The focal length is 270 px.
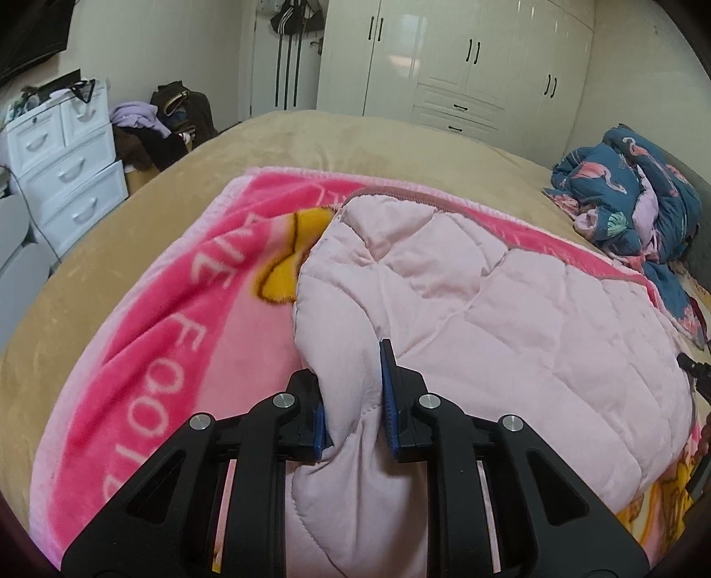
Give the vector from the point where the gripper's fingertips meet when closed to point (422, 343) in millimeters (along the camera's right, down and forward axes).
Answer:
(36, -3, 10)

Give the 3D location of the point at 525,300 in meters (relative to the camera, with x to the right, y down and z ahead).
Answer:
(0.119, 0.012, 0.164)

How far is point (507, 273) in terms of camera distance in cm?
18.6

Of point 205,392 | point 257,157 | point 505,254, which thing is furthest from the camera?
point 257,157

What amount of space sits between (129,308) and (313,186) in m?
0.328

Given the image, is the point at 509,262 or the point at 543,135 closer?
the point at 509,262

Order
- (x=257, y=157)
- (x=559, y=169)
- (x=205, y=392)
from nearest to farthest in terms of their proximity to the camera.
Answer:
(x=205, y=392), (x=257, y=157), (x=559, y=169)

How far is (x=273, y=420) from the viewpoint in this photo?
0.066 metres

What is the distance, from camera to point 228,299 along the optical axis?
10.01 inches

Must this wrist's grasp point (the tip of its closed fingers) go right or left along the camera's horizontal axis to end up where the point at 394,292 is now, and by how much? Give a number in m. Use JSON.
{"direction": "right", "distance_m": 0.024}

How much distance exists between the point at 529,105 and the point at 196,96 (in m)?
2.656

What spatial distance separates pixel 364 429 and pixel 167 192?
0.548 metres

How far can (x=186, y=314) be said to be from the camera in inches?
8.93

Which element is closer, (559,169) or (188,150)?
(559,169)

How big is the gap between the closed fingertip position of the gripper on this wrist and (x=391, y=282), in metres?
0.055

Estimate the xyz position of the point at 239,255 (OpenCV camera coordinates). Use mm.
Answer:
(-124, -30, 277)

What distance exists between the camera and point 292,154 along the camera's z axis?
0.615 meters

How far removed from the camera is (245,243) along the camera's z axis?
28.1 cm

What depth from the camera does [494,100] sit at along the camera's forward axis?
68.02 inches

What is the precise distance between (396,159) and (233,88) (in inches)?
103.75

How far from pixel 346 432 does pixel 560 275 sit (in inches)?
8.88

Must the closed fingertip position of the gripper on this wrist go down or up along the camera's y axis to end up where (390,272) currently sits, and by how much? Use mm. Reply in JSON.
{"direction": "up", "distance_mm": 42}

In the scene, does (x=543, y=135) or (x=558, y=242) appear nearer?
(x=558, y=242)

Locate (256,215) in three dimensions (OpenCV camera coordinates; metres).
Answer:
(-0.132, -0.091, 0.344)

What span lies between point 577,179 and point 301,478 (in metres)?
1.120

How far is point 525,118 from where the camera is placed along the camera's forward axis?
177.1cm

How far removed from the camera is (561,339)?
14.1cm
